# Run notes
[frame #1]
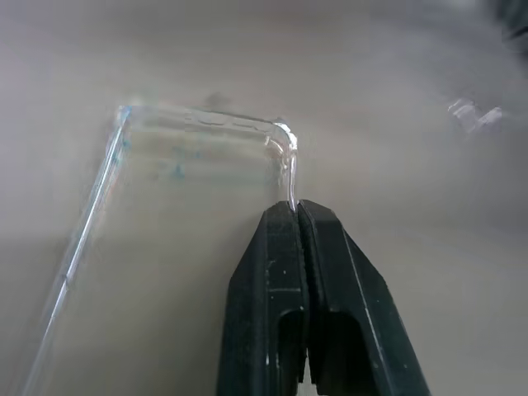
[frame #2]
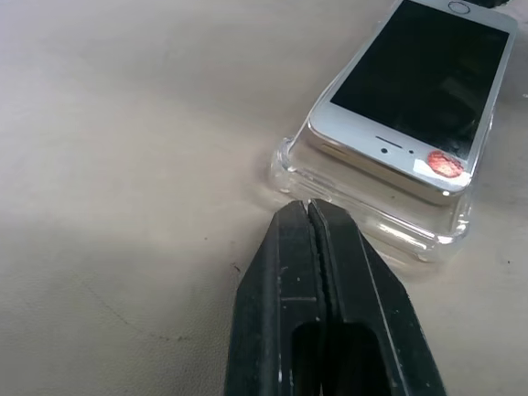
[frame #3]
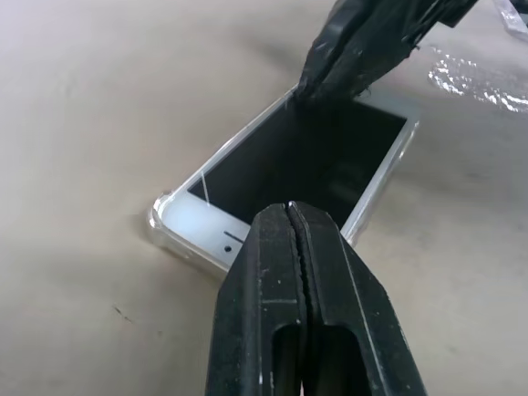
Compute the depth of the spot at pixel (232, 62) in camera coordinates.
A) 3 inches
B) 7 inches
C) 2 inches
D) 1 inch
B)
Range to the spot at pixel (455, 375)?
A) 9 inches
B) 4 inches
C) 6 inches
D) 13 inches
B)
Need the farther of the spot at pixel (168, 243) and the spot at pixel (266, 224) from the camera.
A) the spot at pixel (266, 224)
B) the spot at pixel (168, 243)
B)
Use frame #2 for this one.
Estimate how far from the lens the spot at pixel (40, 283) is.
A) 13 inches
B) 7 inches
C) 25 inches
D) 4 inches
D)
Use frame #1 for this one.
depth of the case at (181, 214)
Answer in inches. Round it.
4 inches
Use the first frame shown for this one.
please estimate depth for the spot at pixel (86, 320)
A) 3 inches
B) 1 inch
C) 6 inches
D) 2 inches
A)
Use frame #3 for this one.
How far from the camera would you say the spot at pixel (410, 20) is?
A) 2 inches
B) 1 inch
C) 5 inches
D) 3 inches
C)
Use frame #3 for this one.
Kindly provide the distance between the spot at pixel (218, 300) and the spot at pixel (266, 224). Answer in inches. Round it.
1 inch
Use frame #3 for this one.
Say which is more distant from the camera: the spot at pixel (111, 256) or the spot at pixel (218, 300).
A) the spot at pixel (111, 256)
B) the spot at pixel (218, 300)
A)
